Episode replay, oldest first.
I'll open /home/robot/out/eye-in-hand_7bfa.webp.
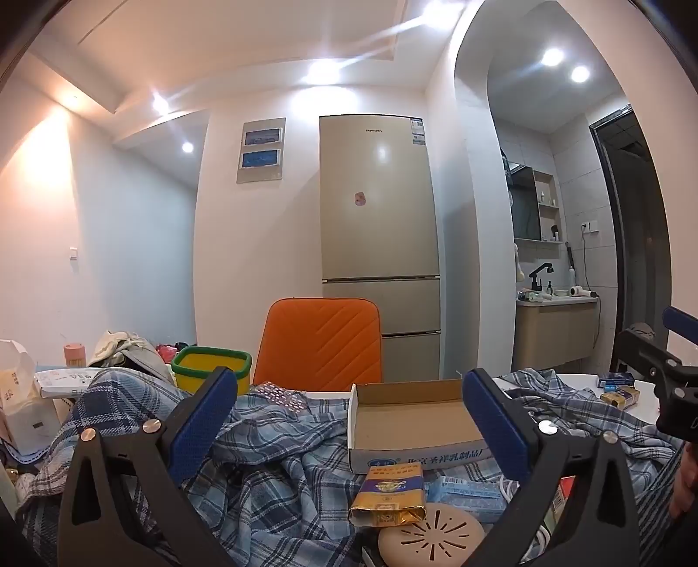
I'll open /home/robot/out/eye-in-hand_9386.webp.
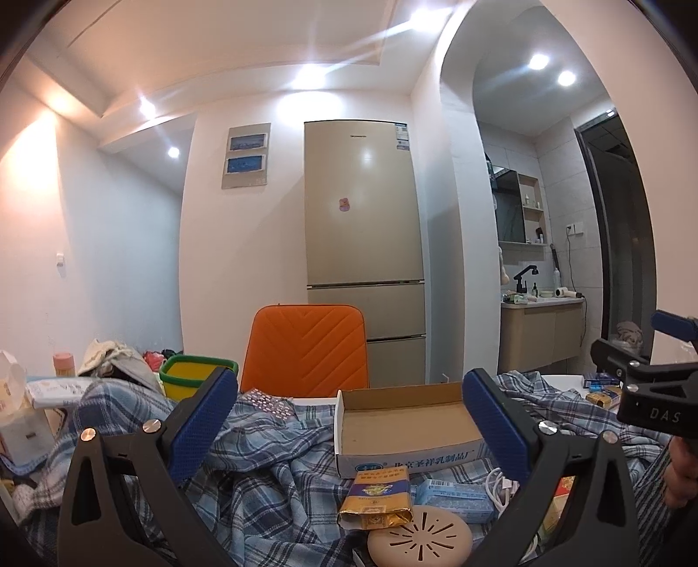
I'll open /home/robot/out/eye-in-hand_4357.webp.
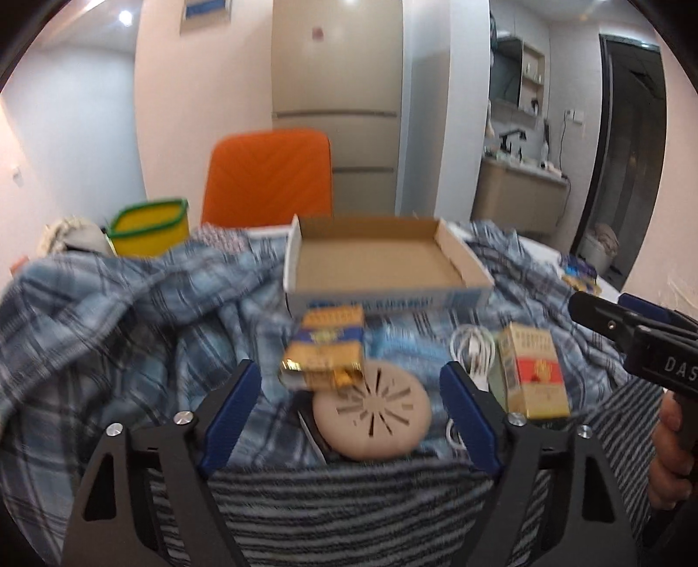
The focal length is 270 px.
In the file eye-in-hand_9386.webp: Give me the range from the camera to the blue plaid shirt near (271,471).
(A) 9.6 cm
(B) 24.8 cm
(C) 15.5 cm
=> (B)
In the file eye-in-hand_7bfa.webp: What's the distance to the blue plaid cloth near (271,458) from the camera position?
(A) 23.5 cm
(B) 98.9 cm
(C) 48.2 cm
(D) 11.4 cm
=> (A)
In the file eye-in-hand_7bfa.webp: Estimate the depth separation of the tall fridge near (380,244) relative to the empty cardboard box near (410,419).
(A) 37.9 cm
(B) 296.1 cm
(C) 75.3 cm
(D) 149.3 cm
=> (C)
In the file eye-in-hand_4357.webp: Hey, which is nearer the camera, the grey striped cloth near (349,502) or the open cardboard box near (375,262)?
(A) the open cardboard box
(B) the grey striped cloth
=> (B)
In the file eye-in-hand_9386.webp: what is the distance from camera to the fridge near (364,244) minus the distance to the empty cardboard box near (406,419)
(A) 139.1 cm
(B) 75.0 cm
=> (B)
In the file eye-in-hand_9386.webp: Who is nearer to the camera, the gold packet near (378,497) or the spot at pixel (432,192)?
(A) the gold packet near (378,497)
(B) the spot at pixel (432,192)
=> (A)
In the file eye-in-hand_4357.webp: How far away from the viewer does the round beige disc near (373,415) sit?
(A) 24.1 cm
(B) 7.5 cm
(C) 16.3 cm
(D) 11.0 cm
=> (C)
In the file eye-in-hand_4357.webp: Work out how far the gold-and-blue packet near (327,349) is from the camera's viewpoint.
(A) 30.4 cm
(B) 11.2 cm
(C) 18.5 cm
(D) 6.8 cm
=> (C)
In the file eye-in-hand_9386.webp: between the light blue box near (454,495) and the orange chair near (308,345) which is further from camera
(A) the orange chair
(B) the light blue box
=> (A)
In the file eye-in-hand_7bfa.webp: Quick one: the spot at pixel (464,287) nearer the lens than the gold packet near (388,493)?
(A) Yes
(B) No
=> (B)
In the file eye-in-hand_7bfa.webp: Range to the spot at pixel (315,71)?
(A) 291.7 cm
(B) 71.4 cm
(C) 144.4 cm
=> (C)
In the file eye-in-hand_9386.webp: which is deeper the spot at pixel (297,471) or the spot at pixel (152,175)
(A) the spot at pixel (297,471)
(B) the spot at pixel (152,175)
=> (B)
